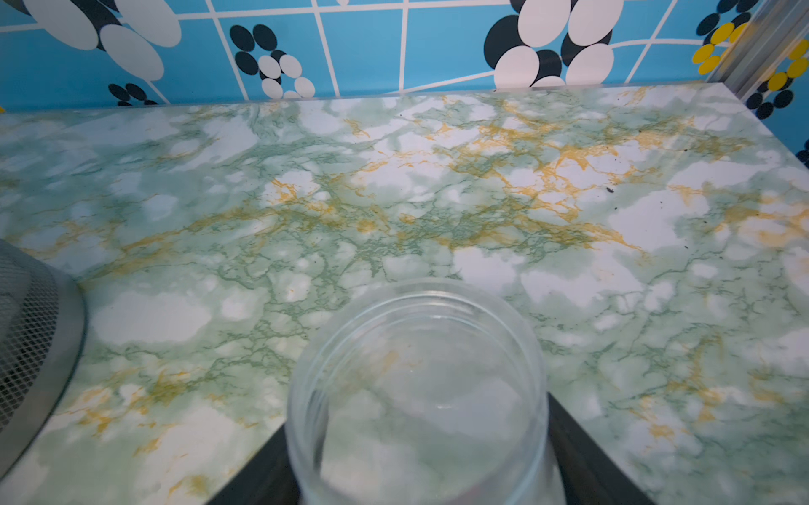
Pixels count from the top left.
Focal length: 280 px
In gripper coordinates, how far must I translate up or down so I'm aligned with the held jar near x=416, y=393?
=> down: 6.5 cm
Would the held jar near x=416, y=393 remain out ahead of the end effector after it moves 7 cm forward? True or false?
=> false
